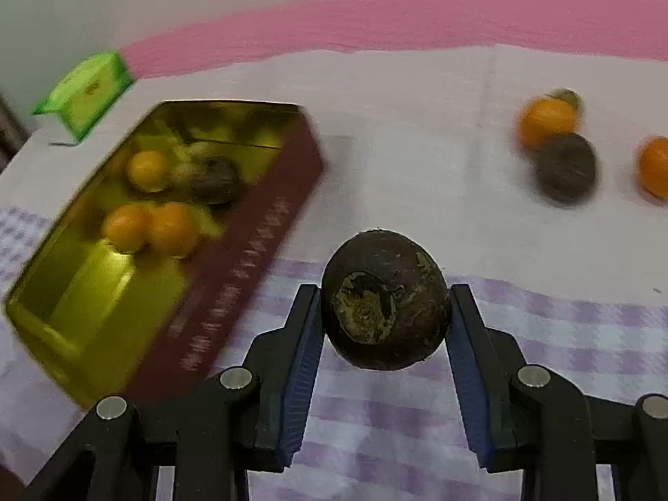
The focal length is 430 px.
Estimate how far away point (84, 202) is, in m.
0.288
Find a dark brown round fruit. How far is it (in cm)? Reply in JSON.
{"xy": [385, 300], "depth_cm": 10.6}
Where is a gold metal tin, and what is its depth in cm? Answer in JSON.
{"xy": [63, 314], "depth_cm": 25.9}
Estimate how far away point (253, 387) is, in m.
0.075
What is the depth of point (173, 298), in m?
0.255
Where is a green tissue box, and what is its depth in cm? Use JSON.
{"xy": [94, 93], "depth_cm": 46.0}
